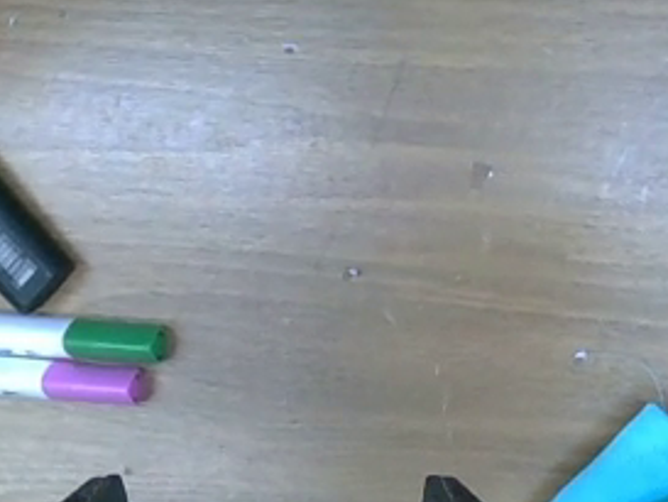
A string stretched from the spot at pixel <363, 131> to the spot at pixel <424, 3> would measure 3.9 centimeters.
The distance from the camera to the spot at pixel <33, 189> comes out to 31.1 centimeters.
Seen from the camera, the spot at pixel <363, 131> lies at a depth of 28.8 centimeters.
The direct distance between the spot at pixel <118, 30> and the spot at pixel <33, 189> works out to 5.7 centimeters.
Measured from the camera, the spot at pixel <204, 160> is 29.8 centimeters away.
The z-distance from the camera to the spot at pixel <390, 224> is 28.7 centimeters.
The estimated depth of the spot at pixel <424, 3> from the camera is 28.3 centimeters.
